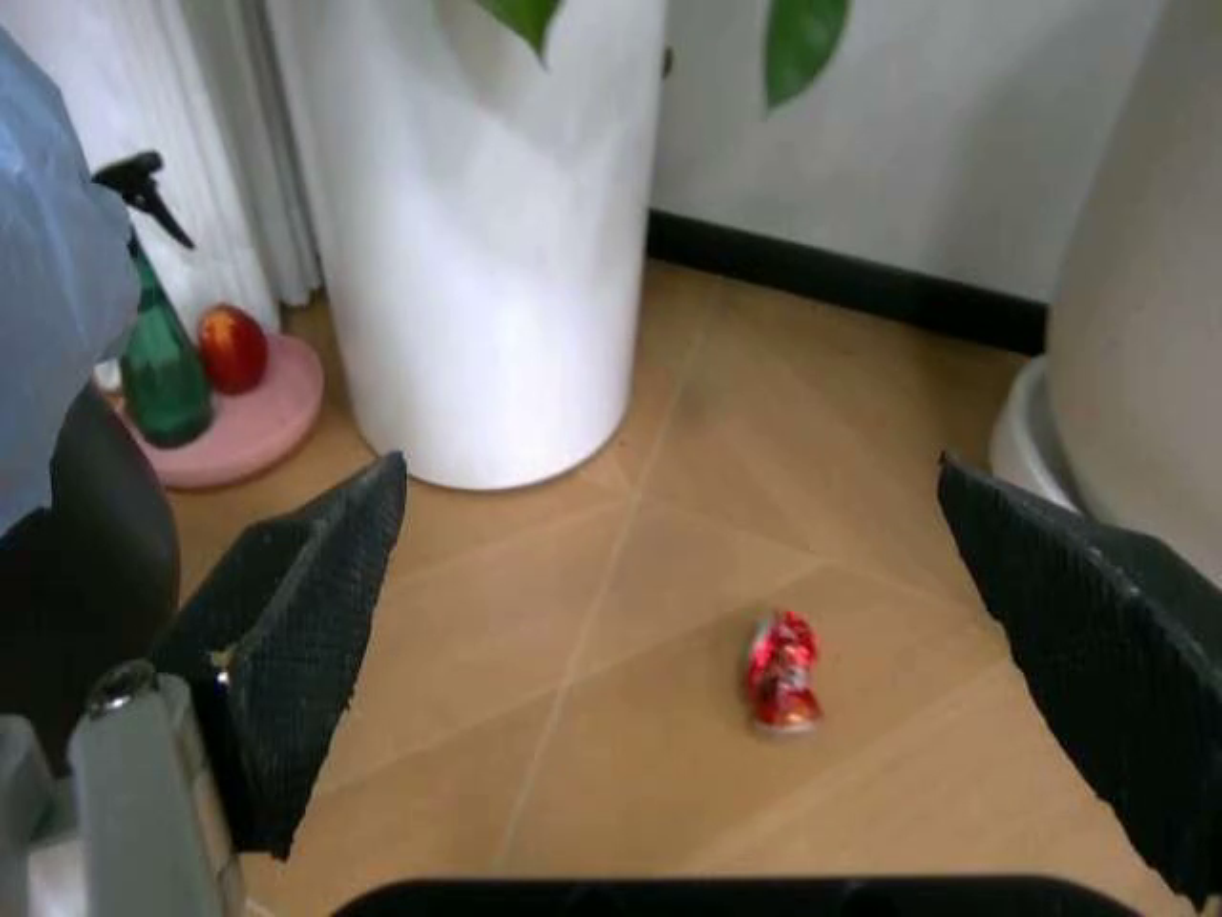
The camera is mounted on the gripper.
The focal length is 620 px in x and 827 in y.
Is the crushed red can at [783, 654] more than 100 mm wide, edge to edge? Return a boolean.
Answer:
False
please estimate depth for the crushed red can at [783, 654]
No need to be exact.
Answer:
50 cm
